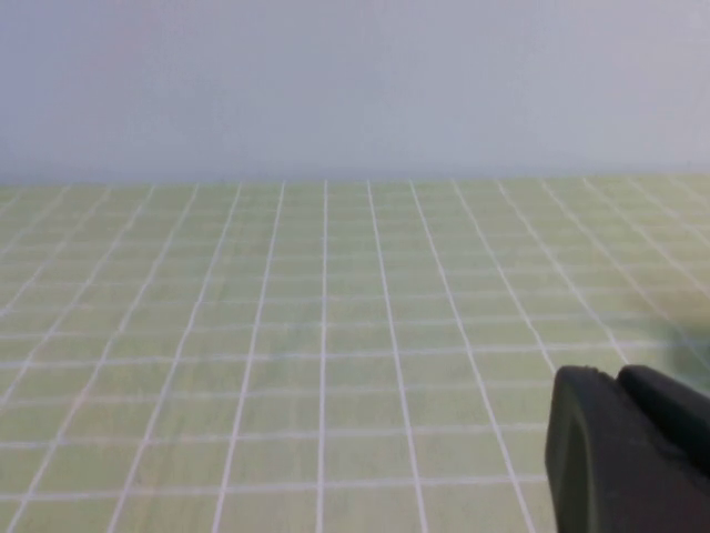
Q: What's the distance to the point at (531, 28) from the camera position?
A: 0.718 m
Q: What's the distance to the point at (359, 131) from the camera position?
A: 0.775 m
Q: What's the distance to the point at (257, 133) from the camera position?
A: 0.773 m
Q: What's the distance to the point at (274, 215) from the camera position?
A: 0.726 m
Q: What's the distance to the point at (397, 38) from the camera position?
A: 0.720 m
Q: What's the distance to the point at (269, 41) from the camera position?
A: 0.717 m
